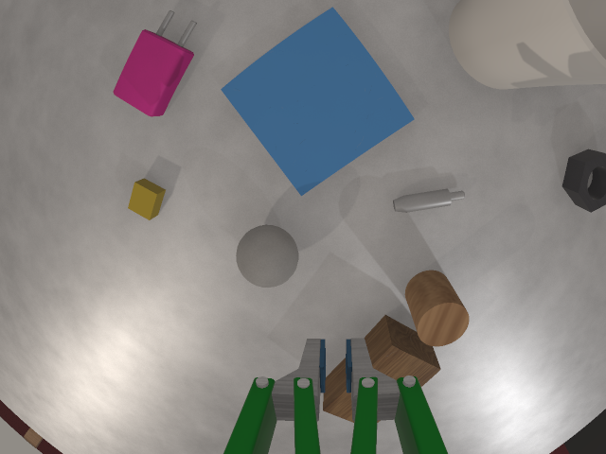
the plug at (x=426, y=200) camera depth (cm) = 19
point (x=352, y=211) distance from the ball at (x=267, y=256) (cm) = 6
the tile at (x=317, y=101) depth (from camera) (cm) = 18
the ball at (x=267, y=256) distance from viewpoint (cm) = 18
